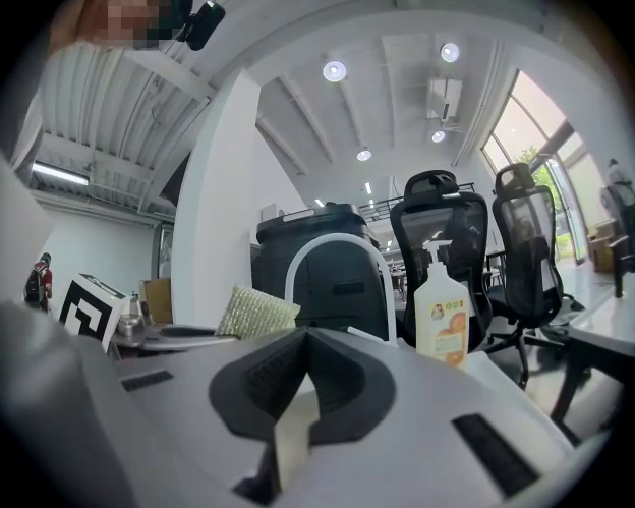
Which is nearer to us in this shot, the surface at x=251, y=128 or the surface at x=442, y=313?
the surface at x=442, y=313
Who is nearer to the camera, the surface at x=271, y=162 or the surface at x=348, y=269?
the surface at x=348, y=269
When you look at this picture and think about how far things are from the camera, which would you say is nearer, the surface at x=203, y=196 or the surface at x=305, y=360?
the surface at x=305, y=360
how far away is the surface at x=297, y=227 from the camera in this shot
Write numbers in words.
sixty centimetres
